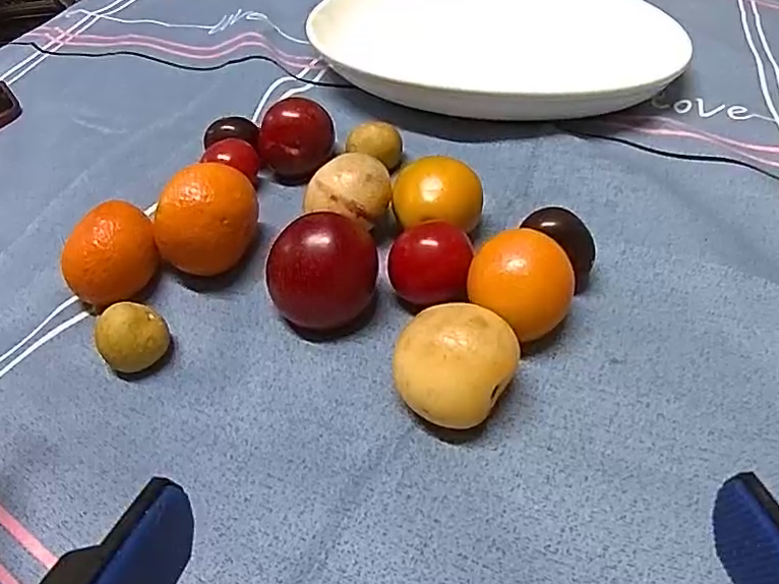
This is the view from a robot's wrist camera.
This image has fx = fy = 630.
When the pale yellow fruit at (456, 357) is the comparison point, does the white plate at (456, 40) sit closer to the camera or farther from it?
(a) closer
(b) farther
(b)
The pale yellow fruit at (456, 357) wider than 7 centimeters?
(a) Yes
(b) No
(b)
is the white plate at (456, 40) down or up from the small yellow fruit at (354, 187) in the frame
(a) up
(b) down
(a)
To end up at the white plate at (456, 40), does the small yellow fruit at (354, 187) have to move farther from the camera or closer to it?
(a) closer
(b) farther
(b)
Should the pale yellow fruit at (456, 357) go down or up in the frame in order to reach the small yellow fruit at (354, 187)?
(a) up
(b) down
(a)
